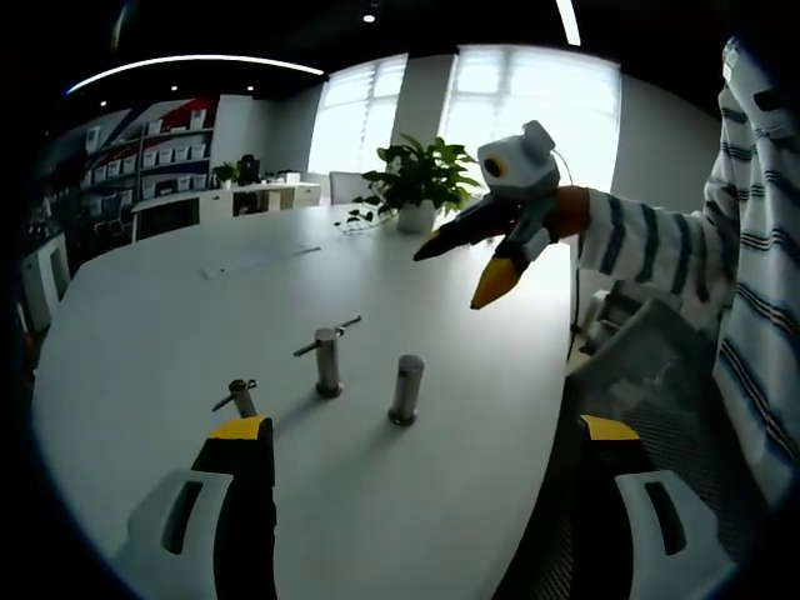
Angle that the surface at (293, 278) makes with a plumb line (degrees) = 90
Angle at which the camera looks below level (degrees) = 26
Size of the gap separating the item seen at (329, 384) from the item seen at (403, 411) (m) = 0.050
